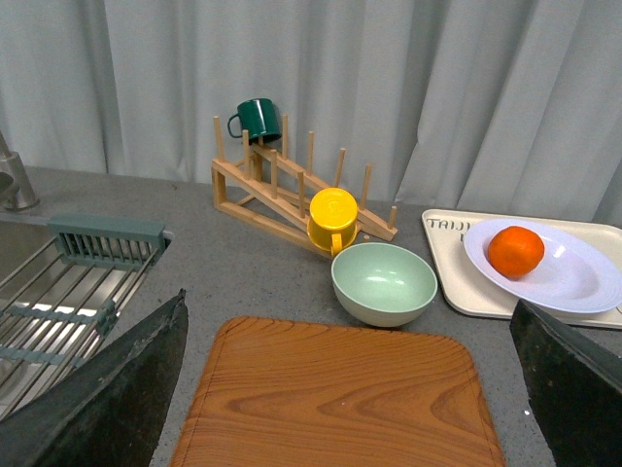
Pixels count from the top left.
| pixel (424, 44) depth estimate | 25.4 inches |
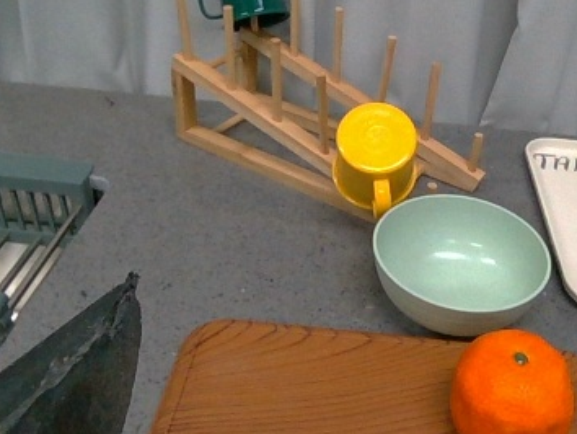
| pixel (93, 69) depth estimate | 32.4 inches |
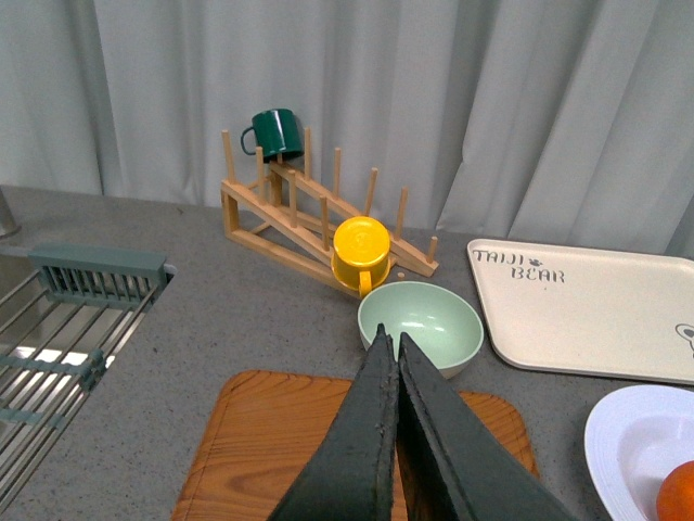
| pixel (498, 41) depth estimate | 22.7 inches |
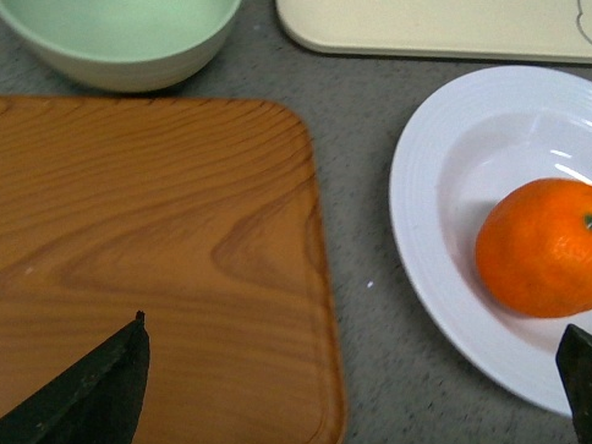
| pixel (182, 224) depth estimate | 10.3 inches |
